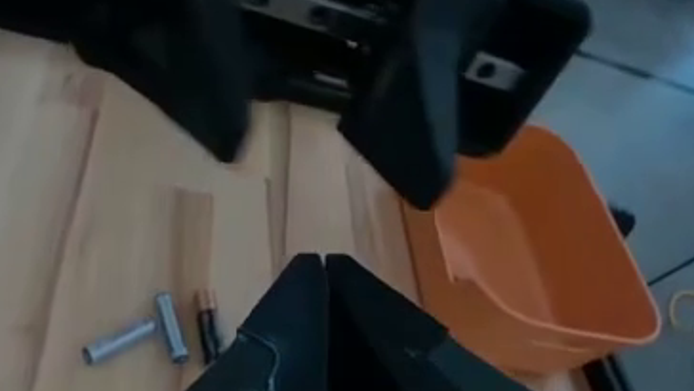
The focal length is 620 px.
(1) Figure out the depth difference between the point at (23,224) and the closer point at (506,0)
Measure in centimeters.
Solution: 16.7
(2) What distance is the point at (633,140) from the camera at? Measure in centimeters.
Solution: 271.1
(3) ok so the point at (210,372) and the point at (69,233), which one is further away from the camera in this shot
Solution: point at (69,233)
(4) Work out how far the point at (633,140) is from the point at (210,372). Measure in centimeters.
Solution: 290.3
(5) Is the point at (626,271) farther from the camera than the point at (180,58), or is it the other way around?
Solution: point at (626,271)
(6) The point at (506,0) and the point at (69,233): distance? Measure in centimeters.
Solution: 29.6
